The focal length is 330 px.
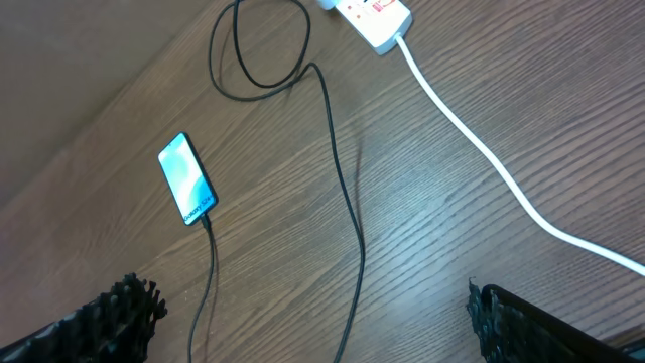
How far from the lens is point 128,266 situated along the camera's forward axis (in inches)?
23.52

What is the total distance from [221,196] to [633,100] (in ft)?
1.739

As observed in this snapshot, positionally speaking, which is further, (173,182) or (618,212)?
(173,182)

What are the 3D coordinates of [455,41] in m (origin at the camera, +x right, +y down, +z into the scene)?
(0.173, -0.176, 0.414)

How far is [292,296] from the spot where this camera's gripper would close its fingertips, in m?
0.379

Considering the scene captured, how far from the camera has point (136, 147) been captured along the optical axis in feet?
2.109

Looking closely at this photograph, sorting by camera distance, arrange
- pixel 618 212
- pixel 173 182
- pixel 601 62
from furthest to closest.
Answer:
1. pixel 173 182
2. pixel 601 62
3. pixel 618 212

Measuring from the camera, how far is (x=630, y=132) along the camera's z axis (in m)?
0.325

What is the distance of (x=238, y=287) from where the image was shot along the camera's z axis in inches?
19.28

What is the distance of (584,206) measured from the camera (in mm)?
331

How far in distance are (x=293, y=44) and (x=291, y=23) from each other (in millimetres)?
40

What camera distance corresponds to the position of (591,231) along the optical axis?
325 mm

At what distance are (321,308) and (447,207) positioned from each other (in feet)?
0.678

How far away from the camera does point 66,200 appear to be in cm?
71.5

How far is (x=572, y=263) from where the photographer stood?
0.328 metres

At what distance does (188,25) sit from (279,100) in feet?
0.955

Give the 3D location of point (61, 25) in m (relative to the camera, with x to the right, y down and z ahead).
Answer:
(-0.432, -0.259, 0.544)

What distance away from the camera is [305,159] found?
18.78 inches

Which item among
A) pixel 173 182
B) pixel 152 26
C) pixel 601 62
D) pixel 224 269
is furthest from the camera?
pixel 152 26

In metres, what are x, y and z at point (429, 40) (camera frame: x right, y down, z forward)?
(0.145, -0.183, 0.428)

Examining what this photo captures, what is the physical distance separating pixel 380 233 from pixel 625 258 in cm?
24.0

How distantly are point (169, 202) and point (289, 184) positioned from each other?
24.5cm

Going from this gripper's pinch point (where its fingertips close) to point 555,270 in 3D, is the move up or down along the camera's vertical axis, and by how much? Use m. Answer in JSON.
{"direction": "down", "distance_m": 0.058}

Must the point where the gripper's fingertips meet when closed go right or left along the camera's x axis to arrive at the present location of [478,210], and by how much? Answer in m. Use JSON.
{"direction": "right", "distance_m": 0.181}

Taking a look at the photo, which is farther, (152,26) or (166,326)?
(152,26)

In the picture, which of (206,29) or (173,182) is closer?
(173,182)

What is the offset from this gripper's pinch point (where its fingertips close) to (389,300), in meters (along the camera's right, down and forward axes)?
(0.085, 0.112, 0.301)
